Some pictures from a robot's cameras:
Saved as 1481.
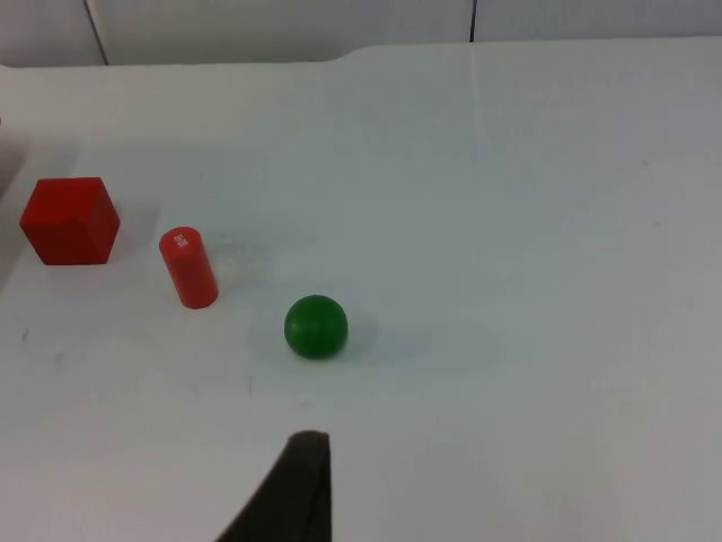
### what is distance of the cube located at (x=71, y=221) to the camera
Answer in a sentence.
The range from the camera to the cube located at (x=71, y=221) is 509 millimeters.

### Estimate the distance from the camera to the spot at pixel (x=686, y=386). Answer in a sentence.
From the lens, the spot at pixel (x=686, y=386) is about 451 millimeters away.

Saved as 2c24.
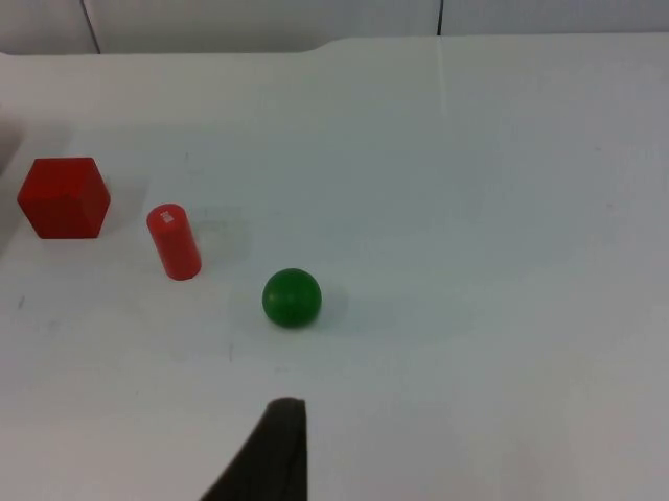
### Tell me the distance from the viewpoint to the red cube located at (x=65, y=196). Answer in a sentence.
The red cube located at (x=65, y=196) is at a depth of 507 millimeters.

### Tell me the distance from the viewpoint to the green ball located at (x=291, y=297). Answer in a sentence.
The picture puts the green ball located at (x=291, y=297) at a depth of 455 millimeters.

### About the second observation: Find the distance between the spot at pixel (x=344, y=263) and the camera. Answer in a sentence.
The spot at pixel (x=344, y=263) has a depth from the camera of 517 millimeters.

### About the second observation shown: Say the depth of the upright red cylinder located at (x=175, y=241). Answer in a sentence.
In camera coordinates, the upright red cylinder located at (x=175, y=241) has a depth of 476 millimeters.

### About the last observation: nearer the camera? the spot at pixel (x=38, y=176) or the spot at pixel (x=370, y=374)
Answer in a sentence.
Between the spot at pixel (x=370, y=374) and the spot at pixel (x=38, y=176), the nearer to the camera turns out to be the spot at pixel (x=370, y=374).

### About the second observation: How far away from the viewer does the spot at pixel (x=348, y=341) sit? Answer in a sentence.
From where the picture was taken, the spot at pixel (x=348, y=341) is about 466 millimeters away.

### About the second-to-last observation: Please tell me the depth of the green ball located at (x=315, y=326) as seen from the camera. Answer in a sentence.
In camera coordinates, the green ball located at (x=315, y=326) has a depth of 456 millimeters.

